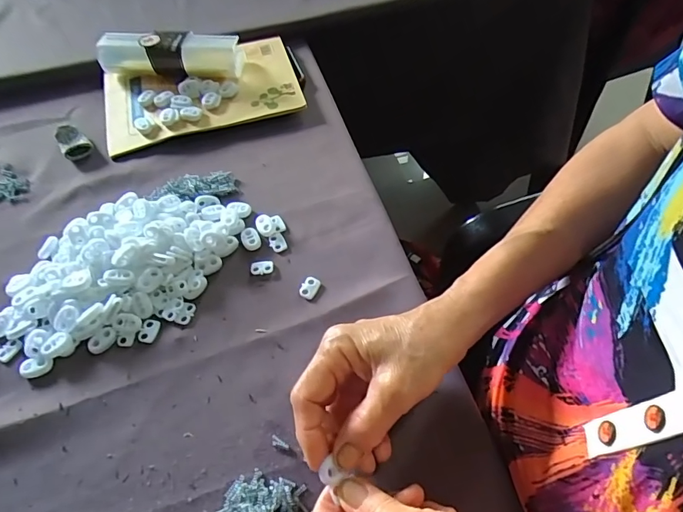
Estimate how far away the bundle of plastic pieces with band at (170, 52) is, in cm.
49.5
